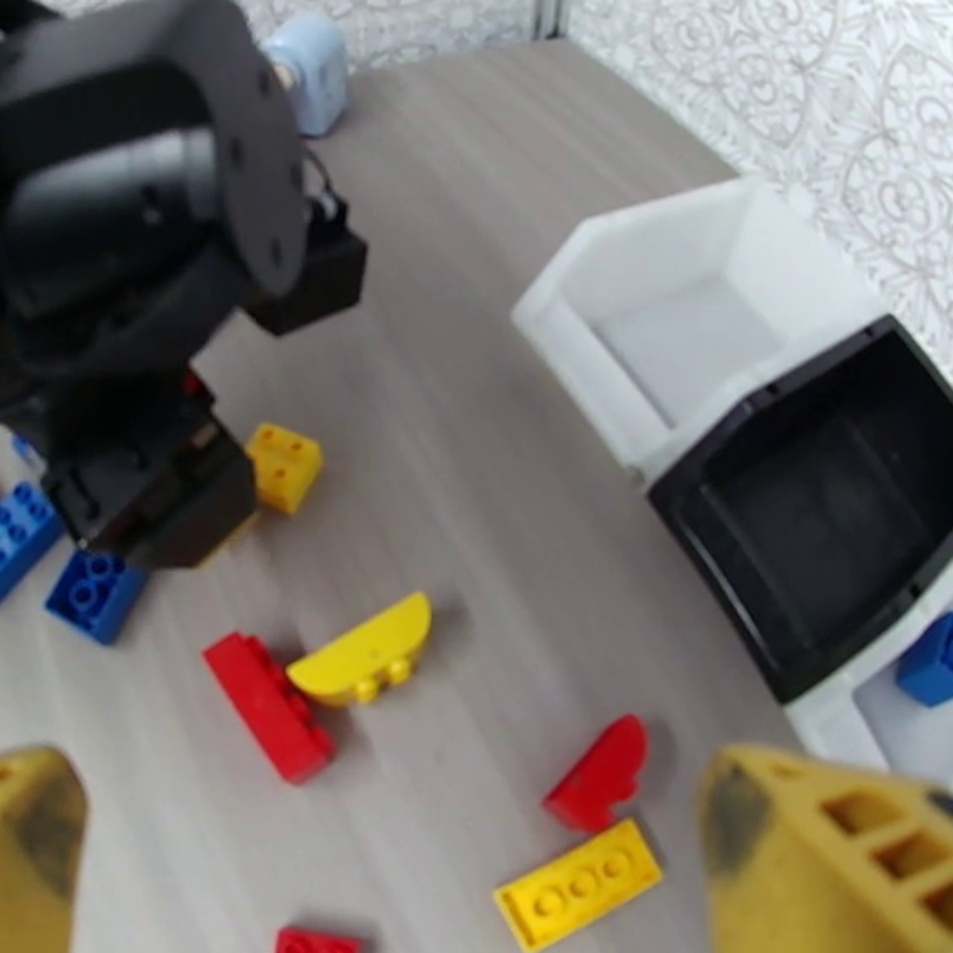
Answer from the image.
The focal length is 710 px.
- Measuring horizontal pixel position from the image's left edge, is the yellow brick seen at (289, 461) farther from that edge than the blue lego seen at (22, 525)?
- Yes
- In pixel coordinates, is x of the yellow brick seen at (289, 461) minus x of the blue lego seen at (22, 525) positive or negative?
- Positive
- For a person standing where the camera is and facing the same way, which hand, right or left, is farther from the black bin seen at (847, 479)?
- Left
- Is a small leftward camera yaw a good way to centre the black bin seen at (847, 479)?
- No
